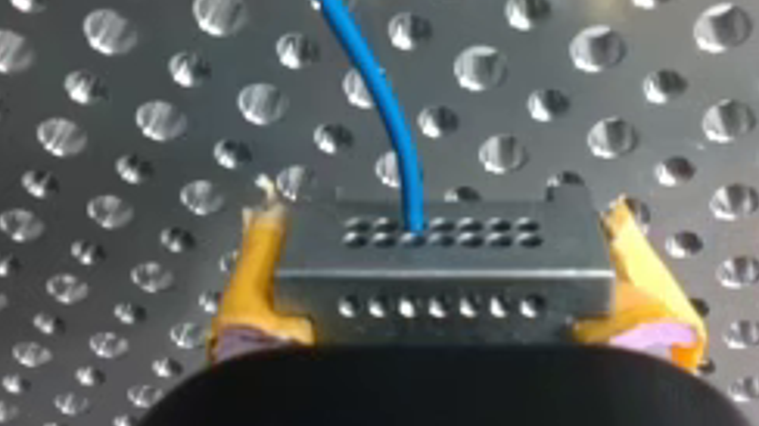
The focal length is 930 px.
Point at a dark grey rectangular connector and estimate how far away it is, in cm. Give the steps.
Position in the image: (502, 275)
Edges: (277, 275), (607, 264)
Size in the image = sqrt((607 - 277)^2 + (275 - 264)^2) = 330 px
Physical size: about 4.0 cm
Distance from the camera = focal length * physical size / size in the image = 930 * 4.0 / 330 = 11.3 cm
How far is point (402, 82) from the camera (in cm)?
16.4
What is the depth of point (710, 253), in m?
0.187
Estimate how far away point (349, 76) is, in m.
0.165
